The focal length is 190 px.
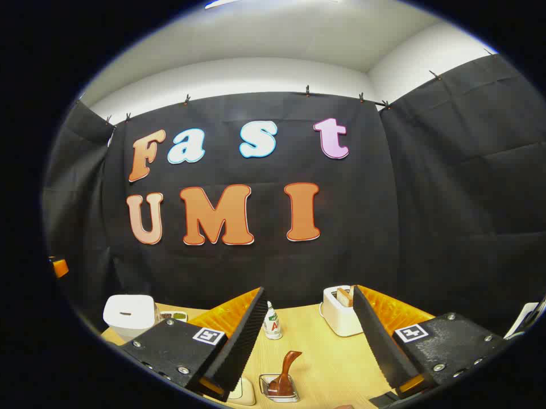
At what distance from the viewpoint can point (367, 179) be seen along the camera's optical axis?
2.870 feet

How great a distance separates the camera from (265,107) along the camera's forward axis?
0.904 meters

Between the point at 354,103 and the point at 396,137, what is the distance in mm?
375

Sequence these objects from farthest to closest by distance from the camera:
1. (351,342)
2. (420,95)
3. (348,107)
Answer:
(348,107), (420,95), (351,342)

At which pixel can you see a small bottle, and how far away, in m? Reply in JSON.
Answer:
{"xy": [272, 324], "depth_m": 0.491}

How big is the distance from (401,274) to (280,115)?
3.944 feet

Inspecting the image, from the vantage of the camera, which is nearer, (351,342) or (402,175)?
(351,342)

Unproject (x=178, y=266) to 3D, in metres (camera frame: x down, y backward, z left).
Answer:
(0.356, -0.824, 0.515)

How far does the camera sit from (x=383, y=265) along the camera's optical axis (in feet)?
2.733

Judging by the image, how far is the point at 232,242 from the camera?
83.7 cm

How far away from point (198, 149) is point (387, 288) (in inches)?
54.47

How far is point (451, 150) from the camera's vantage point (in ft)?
1.554

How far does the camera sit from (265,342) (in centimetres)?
47.6

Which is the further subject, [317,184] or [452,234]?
[317,184]

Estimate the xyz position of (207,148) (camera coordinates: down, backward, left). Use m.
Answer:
(-0.326, -0.874, 0.351)

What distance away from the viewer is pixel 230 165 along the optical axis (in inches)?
34.18

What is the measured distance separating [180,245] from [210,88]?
3.658 feet

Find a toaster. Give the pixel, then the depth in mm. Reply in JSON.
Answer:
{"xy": [338, 318], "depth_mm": 443}

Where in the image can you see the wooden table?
(323, 363)

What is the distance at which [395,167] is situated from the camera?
0.852m
